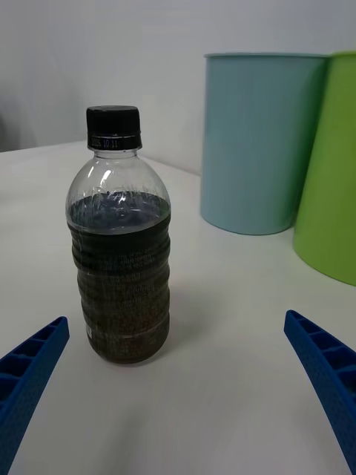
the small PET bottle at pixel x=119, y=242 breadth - 6.2 centimetres
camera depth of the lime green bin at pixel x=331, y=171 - 29.9 centimetres
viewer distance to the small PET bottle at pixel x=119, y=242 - 17.1 centimetres
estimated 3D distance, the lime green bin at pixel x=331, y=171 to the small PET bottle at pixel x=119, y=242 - 24.3 centimetres
